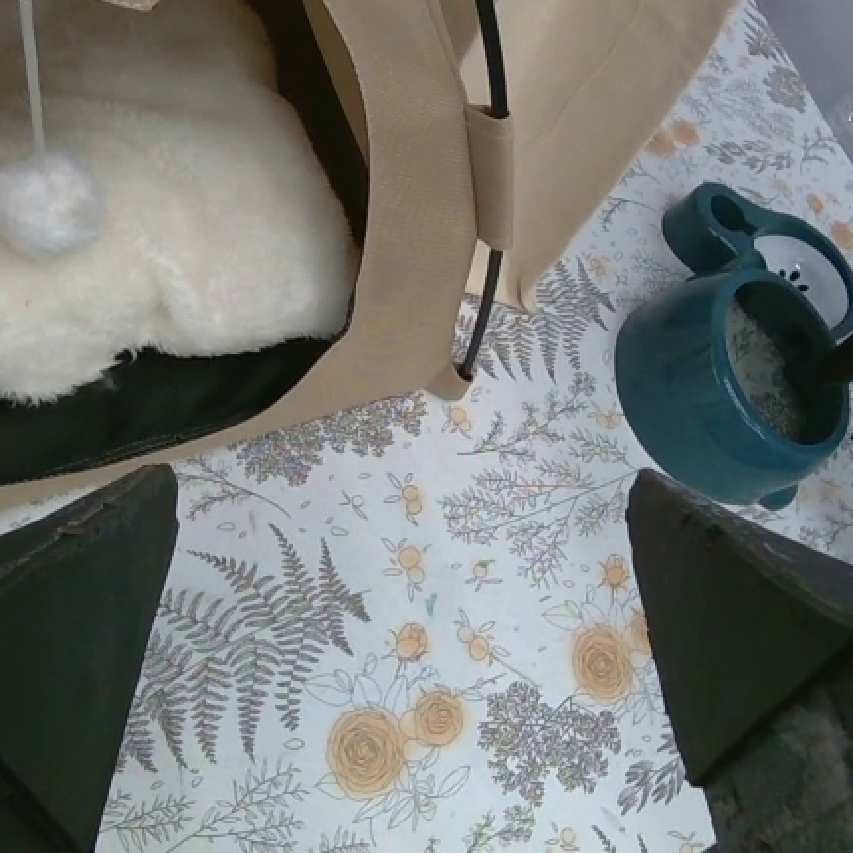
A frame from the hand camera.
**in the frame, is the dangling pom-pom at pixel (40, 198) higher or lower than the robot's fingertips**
Higher

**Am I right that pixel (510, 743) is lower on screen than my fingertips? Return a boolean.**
True

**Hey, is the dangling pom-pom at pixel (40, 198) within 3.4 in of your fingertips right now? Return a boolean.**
False

